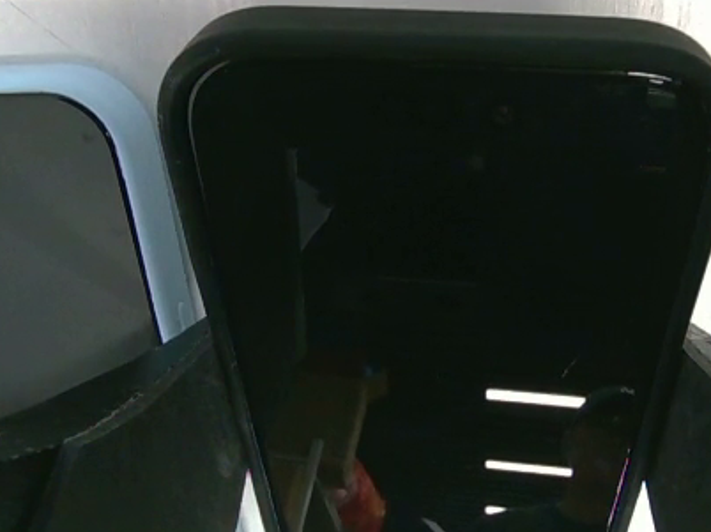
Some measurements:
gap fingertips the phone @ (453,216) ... 2.0 in
